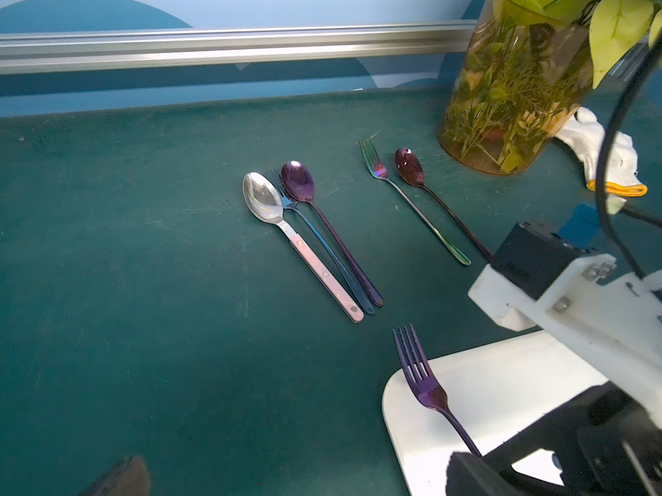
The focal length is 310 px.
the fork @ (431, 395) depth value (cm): 23.9
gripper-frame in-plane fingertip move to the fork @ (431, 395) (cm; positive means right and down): [10.2, 9.5]
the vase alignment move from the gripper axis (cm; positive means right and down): [25.1, -12.4]
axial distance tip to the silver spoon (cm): 29.5
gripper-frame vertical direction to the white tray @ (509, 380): down
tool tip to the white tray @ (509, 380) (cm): 27.0
